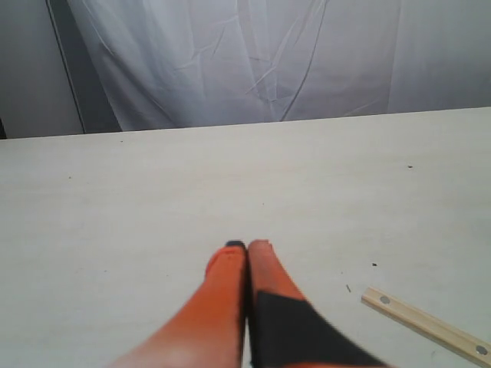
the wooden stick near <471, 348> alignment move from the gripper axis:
7 inches to the right / 6 inches down
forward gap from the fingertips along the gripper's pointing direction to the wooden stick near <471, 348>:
5 inches
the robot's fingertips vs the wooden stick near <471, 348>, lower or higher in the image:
higher
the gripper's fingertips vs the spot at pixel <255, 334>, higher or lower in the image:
higher
